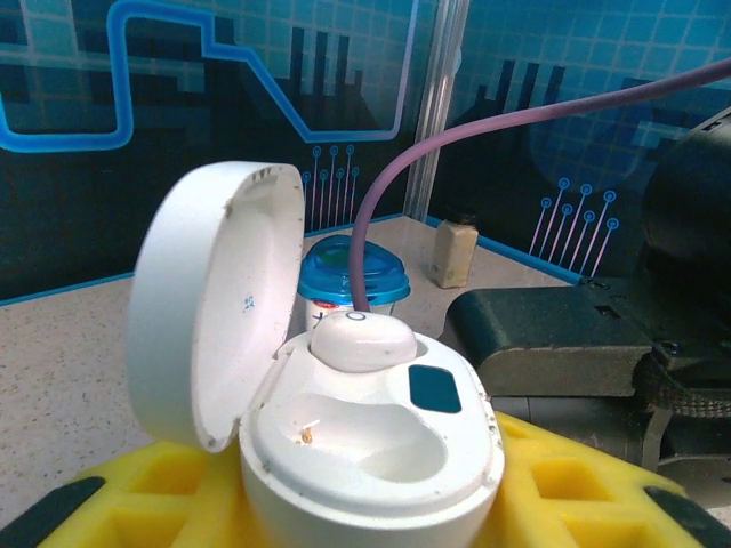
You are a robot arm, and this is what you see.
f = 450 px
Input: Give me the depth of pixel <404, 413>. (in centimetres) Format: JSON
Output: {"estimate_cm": 6.6}
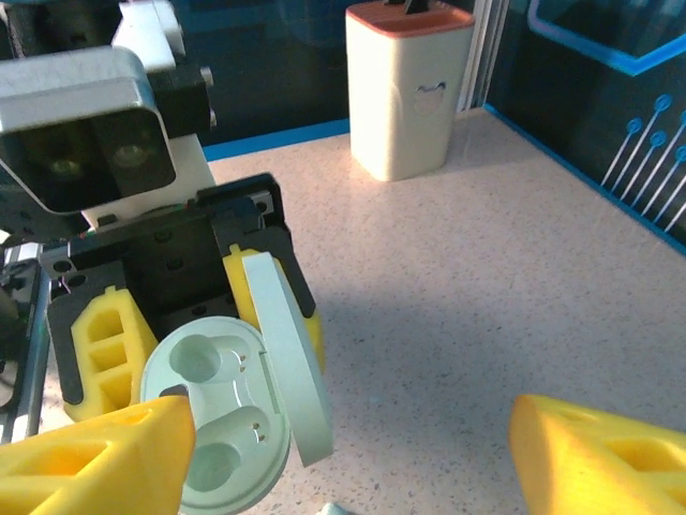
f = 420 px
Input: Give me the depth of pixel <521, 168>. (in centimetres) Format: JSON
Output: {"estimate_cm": 63.6}
